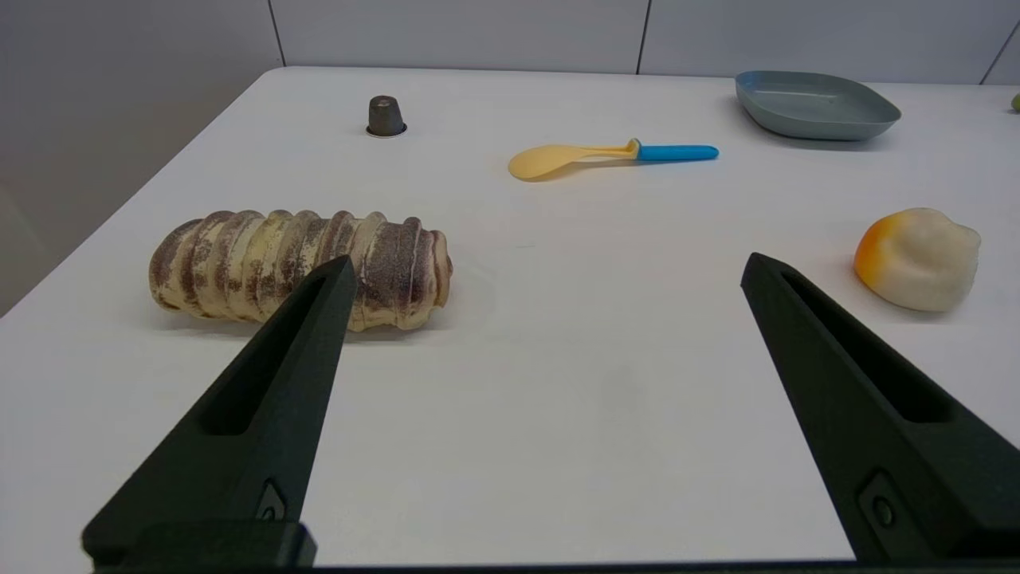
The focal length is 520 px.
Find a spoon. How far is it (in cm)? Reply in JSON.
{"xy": [539, 160], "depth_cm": 39.9}
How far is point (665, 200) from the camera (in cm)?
37.4
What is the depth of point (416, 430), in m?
0.222
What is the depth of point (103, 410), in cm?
22.4
